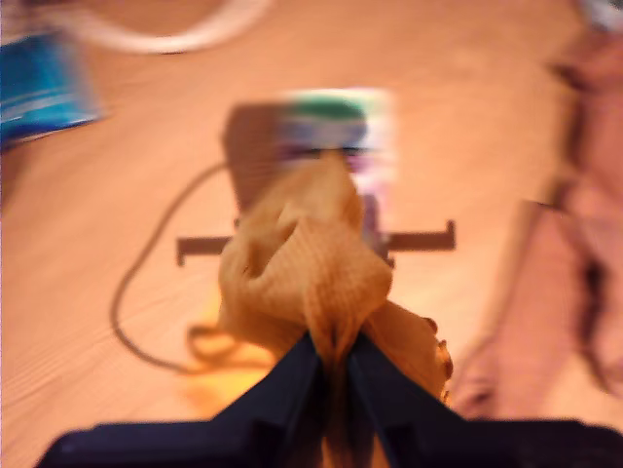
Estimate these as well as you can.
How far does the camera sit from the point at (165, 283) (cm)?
It's about 33.9 centimetres away.
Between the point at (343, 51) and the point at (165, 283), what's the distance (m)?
0.229 metres
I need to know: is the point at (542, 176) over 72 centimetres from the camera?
no
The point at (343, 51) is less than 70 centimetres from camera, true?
yes
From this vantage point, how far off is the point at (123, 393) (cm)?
33.2 centimetres or so.
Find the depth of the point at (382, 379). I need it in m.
Maybe 0.094 metres.
